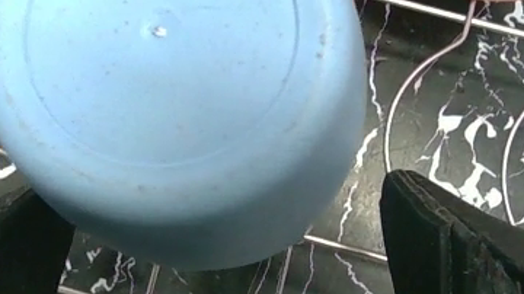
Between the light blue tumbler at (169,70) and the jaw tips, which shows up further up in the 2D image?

The light blue tumbler at (169,70)

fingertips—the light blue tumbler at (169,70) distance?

About 60 millimetres

